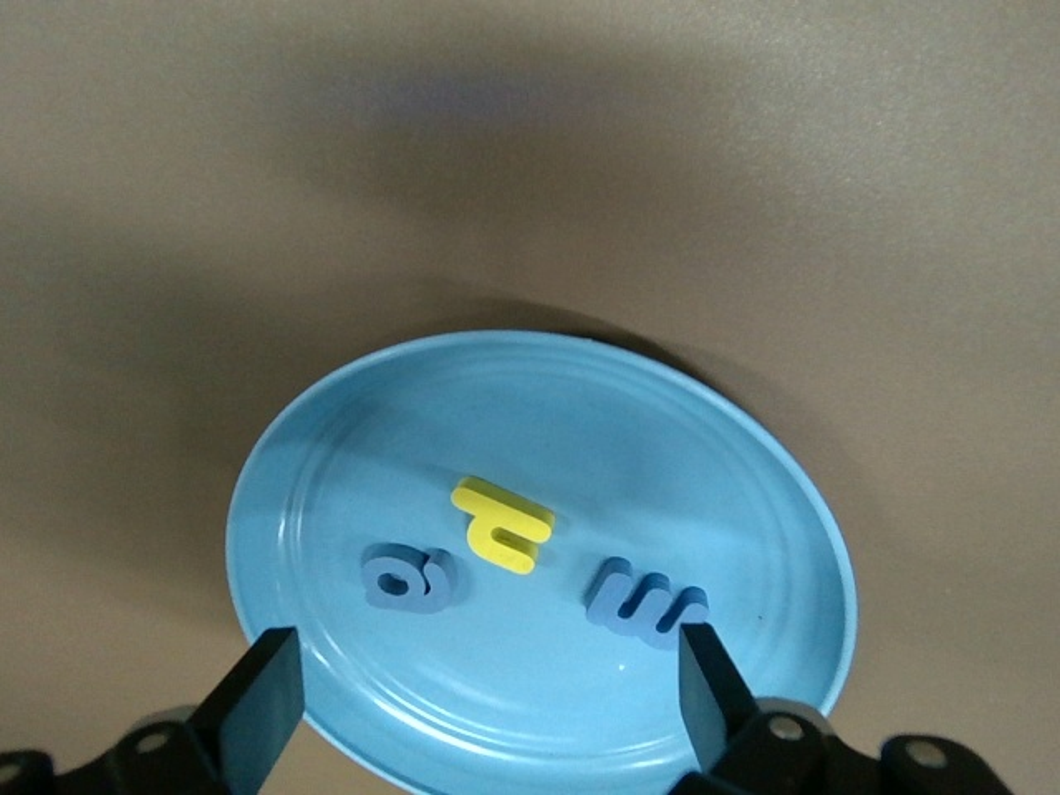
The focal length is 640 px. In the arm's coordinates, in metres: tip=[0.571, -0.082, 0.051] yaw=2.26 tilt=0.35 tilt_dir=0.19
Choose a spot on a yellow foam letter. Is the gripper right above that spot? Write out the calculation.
Yellow foam letter: pixel (509, 525)
Going straight down, the gripper lands at: (520, 536)
Offset right in the picture: about -0.003 m
Offset up in the picture: about 0.004 m
Picture right, in the arm's axes = (cos(yaw), sin(yaw)) = (cos(2.26), sin(2.26)) = (-0.636, 0.772)
Picture up, in the arm's axes = (-sin(yaw), cos(yaw)) = (-0.772, -0.636)
Move = offset right * picture right + offset up * picture up = -0.003 * (-0.636, 0.772) + 0.004 * (-0.772, -0.636) = (-0.001, -0.005) m
Target = tip + move = (0.571, -0.082) + (-0.001, -0.005) = (0.570, -0.087) m
Distance to move = sqrt((-0.001)^2 + (-0.005)^2) = 0.005 m
Lined up (within 0.02 m)? 0.005 < 0.02, so yes
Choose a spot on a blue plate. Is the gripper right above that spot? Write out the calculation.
Blue plate: pixel (491, 694)
Going straight down, the gripper lands at: (520, 536)
Offset right in the picture: about -0.014 m
Offset up in the picture: about -0.079 m
Picture right, in the arm's axes = (cos(yaw), sin(yaw)) = (cos(2.26), sin(2.26)) = (-0.636, 0.772)
Picture up, in the arm's axes = (-sin(yaw), cos(yaw)) = (-0.772, -0.636)
Move = offset right * picture right + offset up * picture up = -0.014 * (-0.636, 0.772) + (-0.079) * (-0.772, -0.636) = (0.070, 0.039) m
Target = tip + move = (0.571, -0.082) + (0.070, 0.039) = (0.641, -0.043) m
Distance to move = sqrt(0.070^2 + 0.039^2) = 0.080 m
Lined up (within 0.02 m)? 0.080 >= 0.02, so no
